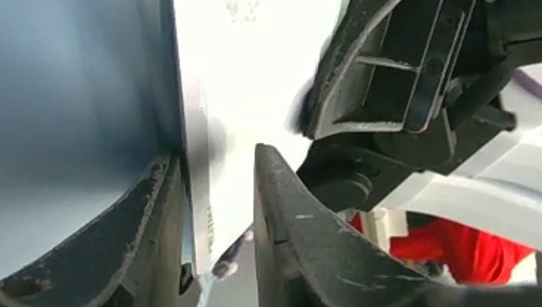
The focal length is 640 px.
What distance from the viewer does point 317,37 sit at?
0.572 feet

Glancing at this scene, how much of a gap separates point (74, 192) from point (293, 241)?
6.7 cm

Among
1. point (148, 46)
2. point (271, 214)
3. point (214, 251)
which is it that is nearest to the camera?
point (271, 214)

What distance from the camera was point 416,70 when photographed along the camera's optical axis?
239mm

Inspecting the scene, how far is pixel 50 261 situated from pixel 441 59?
7.56 inches

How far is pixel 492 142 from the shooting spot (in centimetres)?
38.1

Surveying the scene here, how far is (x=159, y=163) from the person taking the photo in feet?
0.42

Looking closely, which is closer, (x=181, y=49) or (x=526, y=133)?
(x=181, y=49)

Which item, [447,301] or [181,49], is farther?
[181,49]

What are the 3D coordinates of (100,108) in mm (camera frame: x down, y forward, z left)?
(-9, 130, 35)

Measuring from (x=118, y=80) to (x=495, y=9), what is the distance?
0.23m

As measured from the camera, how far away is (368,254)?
89 millimetres

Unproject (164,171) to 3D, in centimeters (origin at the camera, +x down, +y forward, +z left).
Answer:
(0.3, 12.3, 2.1)

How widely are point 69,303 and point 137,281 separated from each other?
12 mm

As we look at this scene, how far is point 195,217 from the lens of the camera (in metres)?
0.15

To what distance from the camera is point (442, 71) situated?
24.5cm

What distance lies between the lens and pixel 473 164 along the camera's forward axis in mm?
400

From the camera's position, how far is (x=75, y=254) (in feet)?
0.28

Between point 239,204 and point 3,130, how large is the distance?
0.232 ft

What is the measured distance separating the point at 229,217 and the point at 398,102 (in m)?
0.10

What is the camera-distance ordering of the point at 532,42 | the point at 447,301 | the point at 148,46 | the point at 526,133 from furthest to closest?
the point at 526,133 → the point at 532,42 → the point at 148,46 → the point at 447,301

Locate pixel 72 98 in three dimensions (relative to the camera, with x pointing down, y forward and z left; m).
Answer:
(-0.011, 0.125, 0.040)

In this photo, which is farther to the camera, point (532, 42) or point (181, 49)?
point (532, 42)
